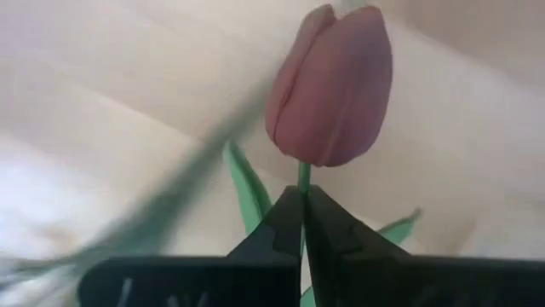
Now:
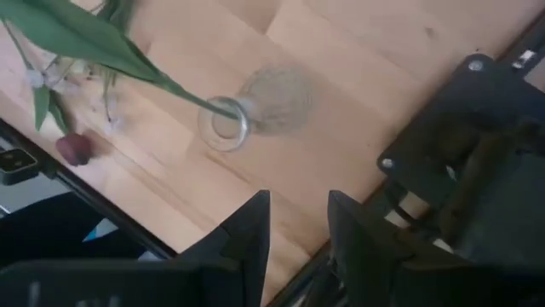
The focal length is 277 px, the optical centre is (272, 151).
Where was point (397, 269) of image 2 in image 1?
on the gripper
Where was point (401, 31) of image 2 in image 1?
out of view
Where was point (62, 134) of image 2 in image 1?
out of view
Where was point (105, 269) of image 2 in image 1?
on the gripper
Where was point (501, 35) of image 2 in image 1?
out of view
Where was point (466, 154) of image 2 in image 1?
moved
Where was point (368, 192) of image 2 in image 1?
out of view
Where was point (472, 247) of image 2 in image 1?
on the gripper
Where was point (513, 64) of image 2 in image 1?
out of view
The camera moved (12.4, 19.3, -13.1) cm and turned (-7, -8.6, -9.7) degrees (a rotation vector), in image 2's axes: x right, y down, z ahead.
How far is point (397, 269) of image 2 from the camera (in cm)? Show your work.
Same point in image 1: it moves with the camera, so can't triangulate
Depth ≈ 5.8 cm
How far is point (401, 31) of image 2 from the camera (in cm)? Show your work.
Same point in image 1: out of view, so can't triangulate
Depth ≈ 24.6 cm
